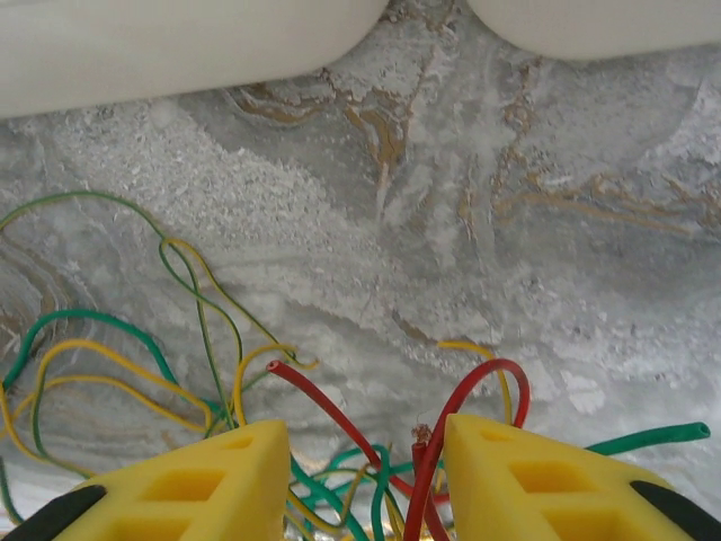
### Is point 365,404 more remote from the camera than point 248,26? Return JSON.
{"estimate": true}

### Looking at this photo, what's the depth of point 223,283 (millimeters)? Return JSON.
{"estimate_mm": 175}

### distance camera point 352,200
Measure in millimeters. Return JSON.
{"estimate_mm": 169}

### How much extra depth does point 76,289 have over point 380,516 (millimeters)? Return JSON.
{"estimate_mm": 28}

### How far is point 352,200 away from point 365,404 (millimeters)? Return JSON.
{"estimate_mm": 77}

